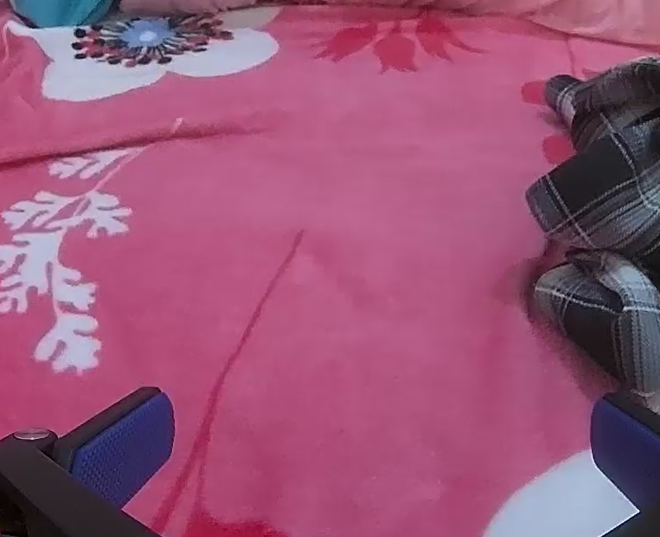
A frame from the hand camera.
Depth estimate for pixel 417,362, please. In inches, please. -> It's about 10 in away.
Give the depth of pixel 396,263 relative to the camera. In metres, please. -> Around 0.29 m.
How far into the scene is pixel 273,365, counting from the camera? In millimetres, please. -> Maybe 246 mm.
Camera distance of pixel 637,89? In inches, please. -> Looks like 9 in.
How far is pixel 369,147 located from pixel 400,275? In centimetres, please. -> Looks like 12 cm.
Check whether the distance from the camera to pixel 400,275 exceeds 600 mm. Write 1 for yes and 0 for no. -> 0
